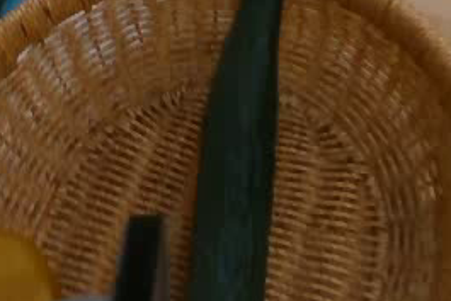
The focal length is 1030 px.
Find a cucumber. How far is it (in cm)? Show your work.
Position in the image: (234, 208)
Endpoints: (204, 133), (277, 139)
Size in the image = sqrt((277 - 204)^2 + (139 - 133)^2) = 73 px
True size ≈ 3.4 cm
Distance = focal length * true size / size in the image = 1030 * 3.4 / 73 = 48.0 cm
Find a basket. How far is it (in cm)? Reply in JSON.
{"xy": [63, 131], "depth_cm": 53.7}
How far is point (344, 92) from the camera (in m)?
0.53
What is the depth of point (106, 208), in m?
0.52
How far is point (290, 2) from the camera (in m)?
0.53
